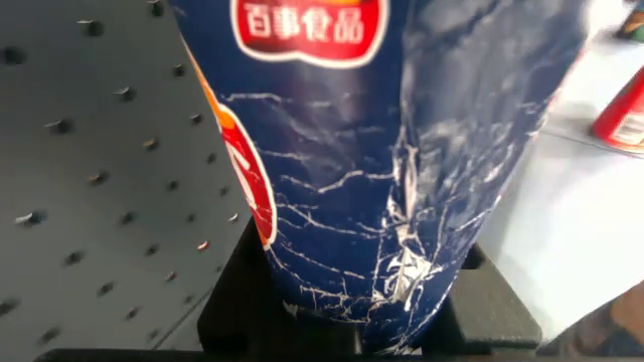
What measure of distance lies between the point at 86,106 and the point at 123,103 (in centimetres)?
1.3

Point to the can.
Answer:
[404,151]

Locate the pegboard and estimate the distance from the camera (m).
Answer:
(91, 181), 0.124 m

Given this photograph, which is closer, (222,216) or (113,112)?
(113,112)

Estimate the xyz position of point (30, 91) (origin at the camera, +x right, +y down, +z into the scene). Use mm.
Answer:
(-90, -29, 100)

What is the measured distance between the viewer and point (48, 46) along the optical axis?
0.327ft

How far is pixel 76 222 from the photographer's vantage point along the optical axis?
125mm

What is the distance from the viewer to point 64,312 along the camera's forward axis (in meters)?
0.134

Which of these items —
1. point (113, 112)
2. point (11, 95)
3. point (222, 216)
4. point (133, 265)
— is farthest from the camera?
point (222, 216)

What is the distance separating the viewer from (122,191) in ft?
0.448

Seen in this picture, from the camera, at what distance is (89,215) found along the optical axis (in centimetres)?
12.8

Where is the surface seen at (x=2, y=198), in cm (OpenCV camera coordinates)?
(-10.2, 0.4, 10.4)

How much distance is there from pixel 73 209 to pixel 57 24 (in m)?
0.064

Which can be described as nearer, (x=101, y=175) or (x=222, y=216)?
(x=101, y=175)

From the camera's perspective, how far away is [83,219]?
0.416 feet

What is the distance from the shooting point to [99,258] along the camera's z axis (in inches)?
5.45

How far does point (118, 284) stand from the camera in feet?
0.495
